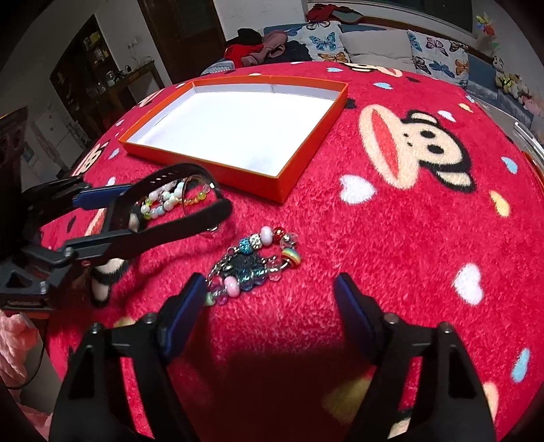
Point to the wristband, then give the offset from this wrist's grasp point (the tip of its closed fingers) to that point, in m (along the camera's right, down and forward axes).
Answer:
[190, 221], offset (-0.049, -0.037, -0.015)

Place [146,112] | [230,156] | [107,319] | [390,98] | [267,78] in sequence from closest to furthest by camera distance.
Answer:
[107,319] → [230,156] → [390,98] → [267,78] → [146,112]

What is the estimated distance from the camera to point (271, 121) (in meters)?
0.229

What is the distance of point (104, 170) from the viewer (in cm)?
27.7

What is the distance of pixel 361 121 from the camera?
208mm

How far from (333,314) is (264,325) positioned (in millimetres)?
41

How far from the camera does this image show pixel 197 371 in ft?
0.327

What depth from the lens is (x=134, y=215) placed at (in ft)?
0.615

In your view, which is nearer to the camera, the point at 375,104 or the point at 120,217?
the point at 120,217

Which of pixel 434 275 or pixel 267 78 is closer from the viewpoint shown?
pixel 434 275

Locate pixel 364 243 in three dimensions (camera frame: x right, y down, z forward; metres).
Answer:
(0.062, 0.015, 0.131)

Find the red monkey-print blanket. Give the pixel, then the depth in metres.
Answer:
[391, 238], 0.127 metres

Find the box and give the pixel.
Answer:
(204,163)

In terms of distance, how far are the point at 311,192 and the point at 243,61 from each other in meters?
1.440

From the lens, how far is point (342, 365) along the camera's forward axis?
0.295 ft

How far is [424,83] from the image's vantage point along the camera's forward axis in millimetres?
258

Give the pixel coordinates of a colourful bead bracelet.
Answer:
(255, 262)

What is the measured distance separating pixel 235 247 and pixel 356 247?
8.5 centimetres

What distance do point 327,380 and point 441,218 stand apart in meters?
0.140

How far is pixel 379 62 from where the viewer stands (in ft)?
3.452

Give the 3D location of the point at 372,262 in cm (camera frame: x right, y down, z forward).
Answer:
(6.4, 2.6, 12.2)
